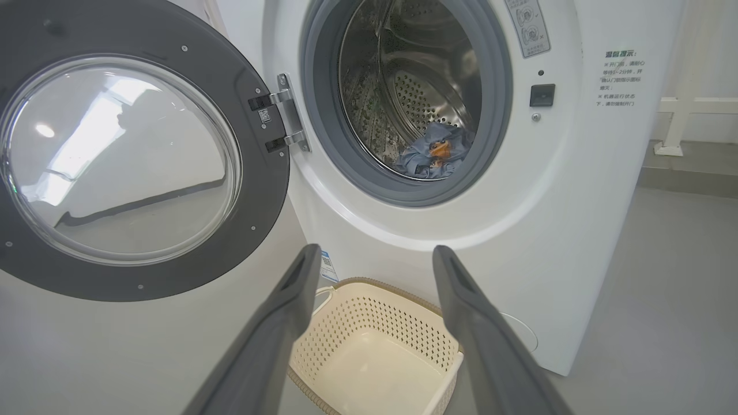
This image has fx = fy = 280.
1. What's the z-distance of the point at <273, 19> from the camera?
40.8cm
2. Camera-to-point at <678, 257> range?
56.7cm
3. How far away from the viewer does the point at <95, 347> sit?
66.2cm
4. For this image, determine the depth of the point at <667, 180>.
76.7cm
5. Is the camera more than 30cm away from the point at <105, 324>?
yes
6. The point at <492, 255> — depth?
37.7cm
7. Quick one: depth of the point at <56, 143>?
31.9cm
